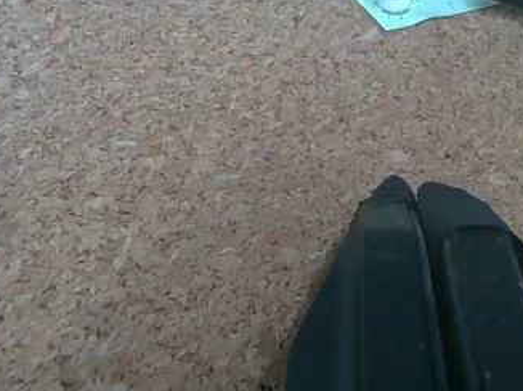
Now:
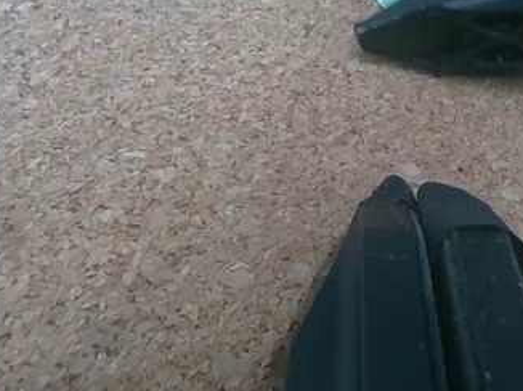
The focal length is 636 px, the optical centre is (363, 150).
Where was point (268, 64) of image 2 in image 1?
[257, 55]
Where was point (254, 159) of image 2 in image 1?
[243, 147]
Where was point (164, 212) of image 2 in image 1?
[154, 199]
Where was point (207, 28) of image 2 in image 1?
[197, 20]
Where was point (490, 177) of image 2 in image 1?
[476, 162]
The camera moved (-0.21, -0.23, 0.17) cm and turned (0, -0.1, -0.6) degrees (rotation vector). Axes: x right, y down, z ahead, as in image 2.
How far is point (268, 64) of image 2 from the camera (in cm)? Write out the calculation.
In image 1: (257, 55)
Lens distortion: small
Without the rotation = (257, 55) rotated by (0, 0.1, 0.6) degrees = (259, 54)
Shift in y = 54 - 64 = -10 px
Pixels from centre = 54 - 150 = -96 px
Depth = (focal length * move down - pixels from centre * move ahead) / shift = (636 * (-0.23) - (-96) * 0.17) / (-10) = (-146.28 - (-16.32)) / (-10) = -129.96 / (-10) = 13.0 cm
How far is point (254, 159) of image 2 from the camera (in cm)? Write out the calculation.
In image 1: (243, 147)
Lens distortion: small
Without the rotation = (243, 147) rotated by (0, 0.1, 0.6) degrees = (244, 146)
Shift in y = 146 - 159 = -13 px
Pixels from centre = 146 - 150 = -4 px
Depth = (focal length * move down - pixels from centre * move ahead) / shift = (636 * (-0.23) - (-4) * 0.17) / (-13) = (-146.28 - (-0.68)) / (-13) = -145.6 / (-13) = 11.2 cm
